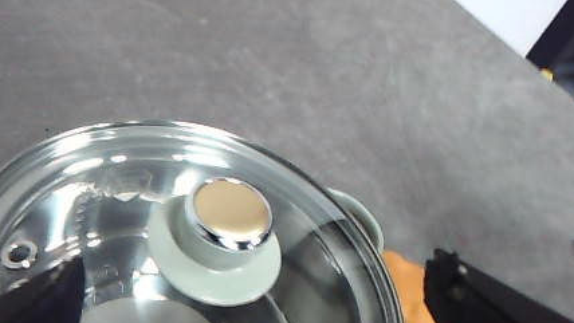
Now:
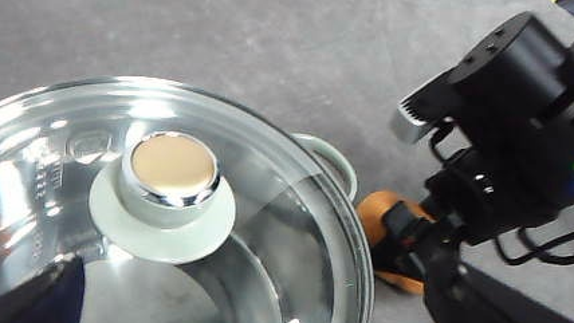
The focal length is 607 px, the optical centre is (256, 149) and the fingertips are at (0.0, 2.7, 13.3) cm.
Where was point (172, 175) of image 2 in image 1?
[229, 219]
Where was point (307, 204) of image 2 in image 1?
[339, 261]
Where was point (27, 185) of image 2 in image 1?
[71, 216]
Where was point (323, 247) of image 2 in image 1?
[353, 303]
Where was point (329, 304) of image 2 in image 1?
out of view
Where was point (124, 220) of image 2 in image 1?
[176, 257]
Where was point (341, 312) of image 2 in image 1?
out of view
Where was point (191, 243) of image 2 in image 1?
[236, 287]
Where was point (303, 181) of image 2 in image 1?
[336, 238]
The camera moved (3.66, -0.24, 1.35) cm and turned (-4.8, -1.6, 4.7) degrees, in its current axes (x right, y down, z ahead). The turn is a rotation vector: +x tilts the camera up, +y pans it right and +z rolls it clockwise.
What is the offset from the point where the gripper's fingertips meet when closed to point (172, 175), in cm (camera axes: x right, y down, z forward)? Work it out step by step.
Match in image 1: (229, 219)
Lens distortion: small
With the camera's turn undone = (229, 219) rotated by (4.8, 1.6, -4.7) degrees = (250, 169)
Parallax in x = 250 - 172 = 78 px
Pixels from centre = 250 - 256 = -6 px
Depth = (focal length · move right - pixels from centre · move ahead) / parallax = (607 · 3.66 - (-6) · 1.35) / 78 = (2221.62 - (-8.1)) / 78 = 2229.72 / 78 = 28.6 cm
Right of the camera = (x - centre x) · depth / focal length = (172 - 256) · 28.6 / 607 = -4.0 cm
Down from the camera = (y - centre y) · depth / focal length = (175 - 149) · 28.6 / 607 = 1.2 cm
From the fingertips = (right, down, depth) - fingertips = (-4.0, 1.2, 28.6) - (0.0, 2.7, 13.3) = (-4.0, -1.5, 15.3) cm
Would the fingertips close on that exact spot? no
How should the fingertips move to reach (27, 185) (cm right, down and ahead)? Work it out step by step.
Match in image 1: (71, 216)
Lens distortion: small
With the camera's turn undone = (71, 216) rotated by (4.8, 1.6, -4.7) degrees = (94, 179)
Parallax in x = 94 - 27 = 67 px
Pixels from centre = 94 - 256 = -162 px
Depth = (focal length · move right - pixels from centre · move ahead) / parallax = (607 · 3.66 - (-162) · 1.35) / 67 = (2221.62 - (-218.7)) / 67 = 2440.32 / 67 = 36.4 cm
Right of the camera = (x - centre x) · depth / focal length = (27 - 256) · 36.4 / 607 = -13.7 cm
Down from the camera = (y - centre y) · depth / focal length = (185 - 149) · 36.4 / 607 = 2.2 cm
From the fingertips = (right, down, depth) - fingertips = (-13.7, 2.2, 36.4) - (0.0, 2.7, 13.3) = (-13.7, -0.5, 23.1) cm
Would the fingertips close on that exact spot? no
